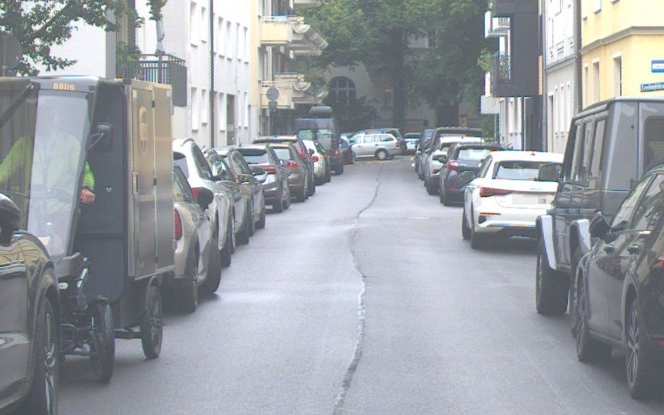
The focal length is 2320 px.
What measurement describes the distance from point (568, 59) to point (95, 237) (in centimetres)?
6239

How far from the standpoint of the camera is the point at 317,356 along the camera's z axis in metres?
16.7

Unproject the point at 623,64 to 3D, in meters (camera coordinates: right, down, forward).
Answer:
(7.26, -3.53, 57.64)

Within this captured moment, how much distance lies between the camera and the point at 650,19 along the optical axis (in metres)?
52.2

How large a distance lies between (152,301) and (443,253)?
15333 mm

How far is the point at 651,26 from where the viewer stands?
51509 millimetres

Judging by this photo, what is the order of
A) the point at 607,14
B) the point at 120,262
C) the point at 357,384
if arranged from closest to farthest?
the point at 357,384 < the point at 120,262 < the point at 607,14

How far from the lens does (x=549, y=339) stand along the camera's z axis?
18619 mm

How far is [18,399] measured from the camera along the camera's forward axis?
35.3 feet

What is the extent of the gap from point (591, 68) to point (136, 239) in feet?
177

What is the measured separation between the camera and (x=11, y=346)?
10.3m

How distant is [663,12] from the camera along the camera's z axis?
5164 cm

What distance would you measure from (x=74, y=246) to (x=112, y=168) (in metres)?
0.90

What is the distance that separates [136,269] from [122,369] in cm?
122

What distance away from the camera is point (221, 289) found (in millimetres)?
23853

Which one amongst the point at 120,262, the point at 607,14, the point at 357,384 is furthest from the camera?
the point at 607,14

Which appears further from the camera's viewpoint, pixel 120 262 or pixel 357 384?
pixel 120 262

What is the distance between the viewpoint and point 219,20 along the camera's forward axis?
7910 cm

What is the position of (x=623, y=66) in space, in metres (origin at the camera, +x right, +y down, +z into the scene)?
(7.58, -3.65, 60.32)

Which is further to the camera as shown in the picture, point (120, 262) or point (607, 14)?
point (607, 14)

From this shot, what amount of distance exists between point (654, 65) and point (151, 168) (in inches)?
1456

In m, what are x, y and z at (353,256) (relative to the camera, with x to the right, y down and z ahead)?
(0.29, 0.63, 30.65)

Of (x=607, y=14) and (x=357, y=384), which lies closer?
(x=357, y=384)
